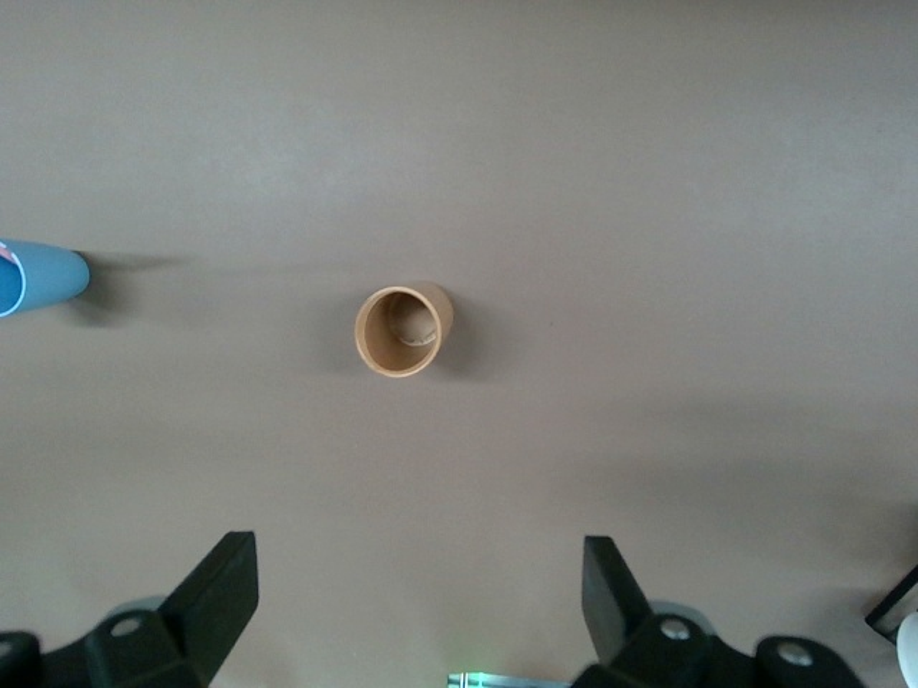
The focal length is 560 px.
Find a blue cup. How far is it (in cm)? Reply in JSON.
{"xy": [40, 278], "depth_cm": 57.0}
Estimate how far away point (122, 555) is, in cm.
72.8
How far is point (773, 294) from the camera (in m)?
0.601
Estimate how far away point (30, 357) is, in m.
0.679
